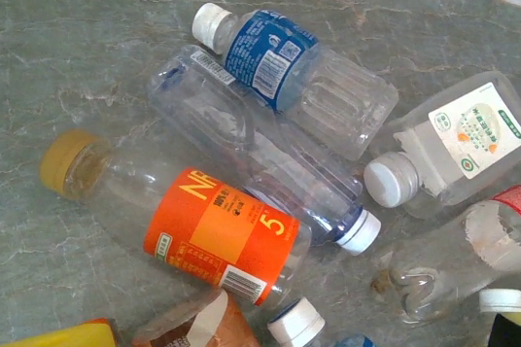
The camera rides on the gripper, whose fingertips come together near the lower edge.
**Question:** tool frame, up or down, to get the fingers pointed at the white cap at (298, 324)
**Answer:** down

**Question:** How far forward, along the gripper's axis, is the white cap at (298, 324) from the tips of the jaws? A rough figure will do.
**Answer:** 0.10 metres

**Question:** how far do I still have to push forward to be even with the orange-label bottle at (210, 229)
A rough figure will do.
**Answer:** 0.11 metres

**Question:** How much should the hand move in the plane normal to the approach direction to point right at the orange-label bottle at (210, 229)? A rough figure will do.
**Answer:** left: 0.05 metres and down: 0.04 metres

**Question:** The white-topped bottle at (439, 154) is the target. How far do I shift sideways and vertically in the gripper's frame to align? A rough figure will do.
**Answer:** right: 0.10 metres and down: 0.03 metres

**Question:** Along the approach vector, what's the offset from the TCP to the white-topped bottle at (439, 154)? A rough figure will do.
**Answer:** 0.20 metres

